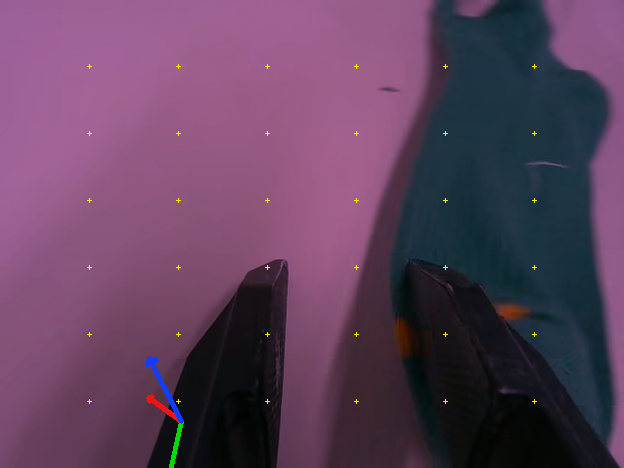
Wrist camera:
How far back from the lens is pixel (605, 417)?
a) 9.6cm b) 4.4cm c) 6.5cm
a) 9.6cm
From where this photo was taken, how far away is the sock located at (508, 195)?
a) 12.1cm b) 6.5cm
a) 12.1cm
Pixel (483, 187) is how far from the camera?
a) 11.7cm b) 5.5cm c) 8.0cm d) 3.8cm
a) 11.7cm
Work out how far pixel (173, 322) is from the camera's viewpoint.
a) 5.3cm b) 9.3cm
b) 9.3cm
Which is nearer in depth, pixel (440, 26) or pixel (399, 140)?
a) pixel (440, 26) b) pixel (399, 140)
b) pixel (399, 140)
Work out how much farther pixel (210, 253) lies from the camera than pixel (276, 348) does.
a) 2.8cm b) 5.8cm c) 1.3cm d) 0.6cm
a) 2.8cm
